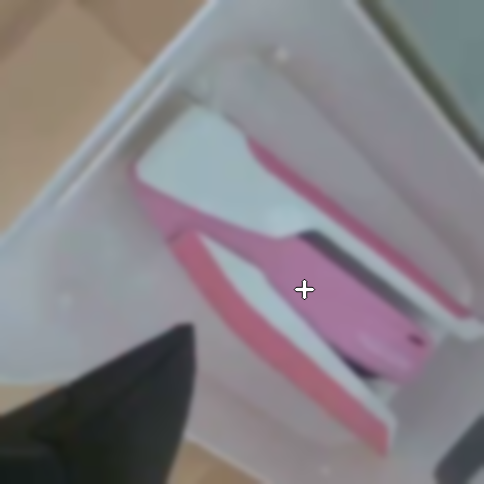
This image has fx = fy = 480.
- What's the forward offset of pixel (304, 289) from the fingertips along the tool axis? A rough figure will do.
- about 80 millimetres
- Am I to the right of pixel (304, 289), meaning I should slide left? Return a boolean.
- true
